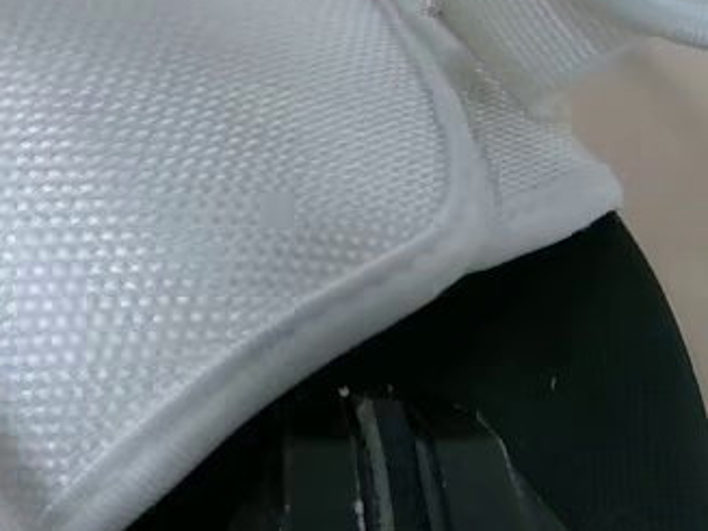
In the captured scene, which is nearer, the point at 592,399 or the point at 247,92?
the point at 247,92

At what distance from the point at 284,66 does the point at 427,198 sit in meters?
0.020

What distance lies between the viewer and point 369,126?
0.291 ft

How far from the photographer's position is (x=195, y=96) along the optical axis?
0.082m

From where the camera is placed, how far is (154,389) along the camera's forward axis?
0.070 m

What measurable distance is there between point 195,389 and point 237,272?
0.036 feet

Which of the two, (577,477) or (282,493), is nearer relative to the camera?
(282,493)

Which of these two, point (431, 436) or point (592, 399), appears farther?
point (592, 399)

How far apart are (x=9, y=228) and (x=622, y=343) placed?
0.272ft

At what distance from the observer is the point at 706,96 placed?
174mm

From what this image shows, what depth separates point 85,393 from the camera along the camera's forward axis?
71 mm

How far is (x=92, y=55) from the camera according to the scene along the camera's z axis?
0.269ft

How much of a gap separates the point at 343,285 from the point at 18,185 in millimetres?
31

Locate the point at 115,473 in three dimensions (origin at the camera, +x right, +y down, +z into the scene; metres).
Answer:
(-0.020, 0.017, 0.069)

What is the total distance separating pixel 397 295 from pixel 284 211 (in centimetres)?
1.3

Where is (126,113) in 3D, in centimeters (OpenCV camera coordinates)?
(-2.1, -1.4, 7.9)

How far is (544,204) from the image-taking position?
0.358ft

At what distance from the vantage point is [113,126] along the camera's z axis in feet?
0.257

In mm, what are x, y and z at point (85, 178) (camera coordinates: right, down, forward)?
(-24, -8, 76)

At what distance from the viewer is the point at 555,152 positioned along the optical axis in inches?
4.51

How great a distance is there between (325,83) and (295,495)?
0.044 m
